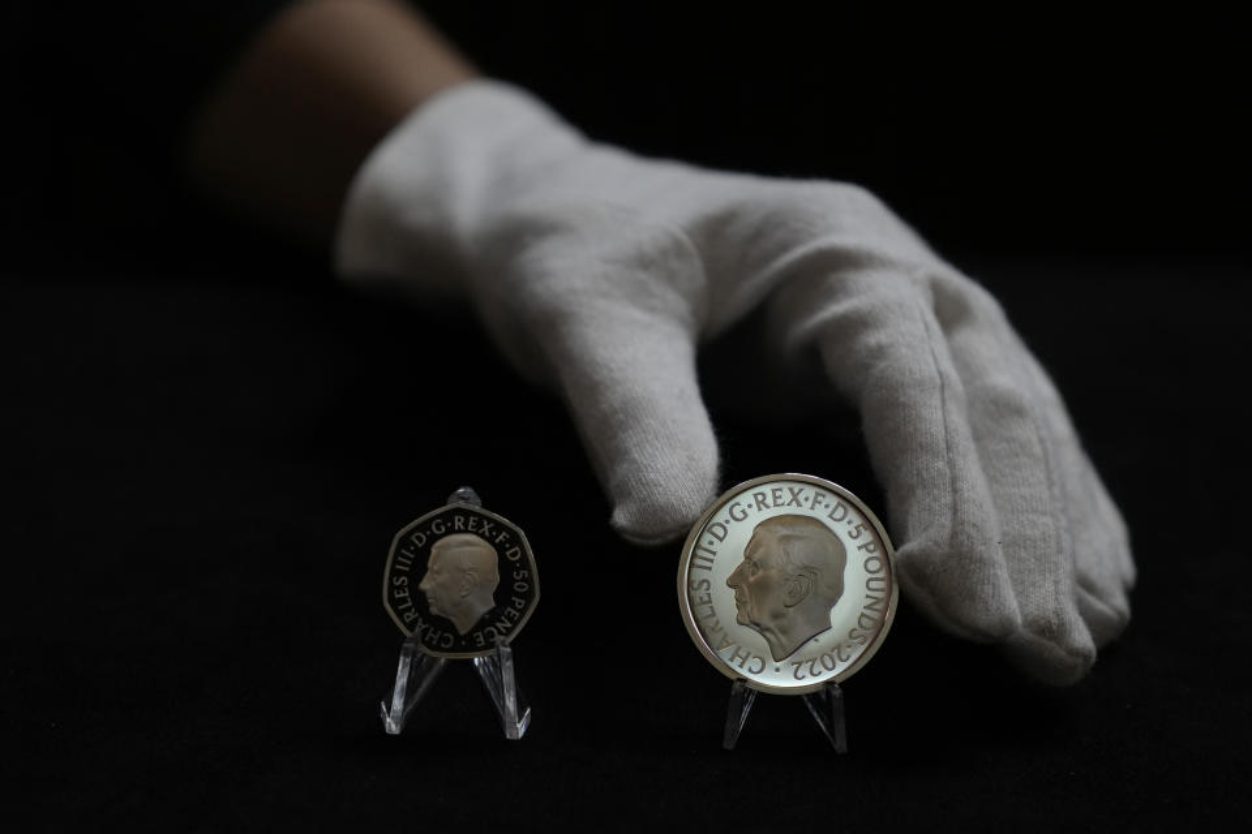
what depth is the white cotton glove at
(in centimeters) Answer in JSON.
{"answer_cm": 37}
Could you work out the distance between the point at (163, 235) and the acrylic display stand at (431, 669), in centimeters? Answer in JSON.
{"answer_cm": 34}
How far away does the glove cuff sit from the point where this was shot, in centimeters? Answer in JSON.
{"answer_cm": 47}
Under 15 centimetres from the camera, the acrylic display stand at (431, 669)? Answer in JSON.
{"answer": false}
Taking 50 centimetres as the threshold, is the silver coin at (788, 584) beyond it from the camera? Answer in JSON.
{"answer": false}
